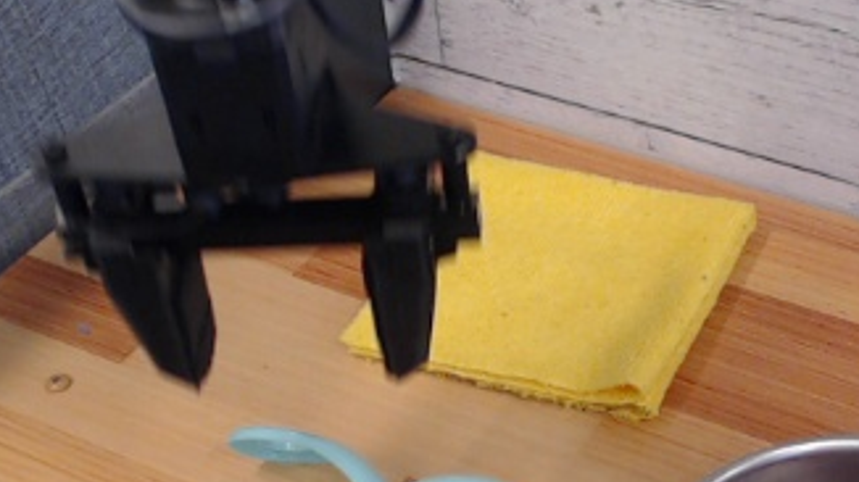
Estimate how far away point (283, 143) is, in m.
0.354
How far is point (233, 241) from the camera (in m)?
0.384
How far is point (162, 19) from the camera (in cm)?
32.5
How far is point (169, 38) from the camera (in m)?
0.323
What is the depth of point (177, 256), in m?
0.395
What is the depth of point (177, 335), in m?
0.395
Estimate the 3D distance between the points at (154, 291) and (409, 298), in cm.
6.1
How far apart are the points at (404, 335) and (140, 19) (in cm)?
10.4
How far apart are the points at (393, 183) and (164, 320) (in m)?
0.067
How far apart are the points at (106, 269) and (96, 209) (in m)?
0.014
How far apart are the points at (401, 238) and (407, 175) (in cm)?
1.6
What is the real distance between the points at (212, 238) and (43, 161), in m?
0.041
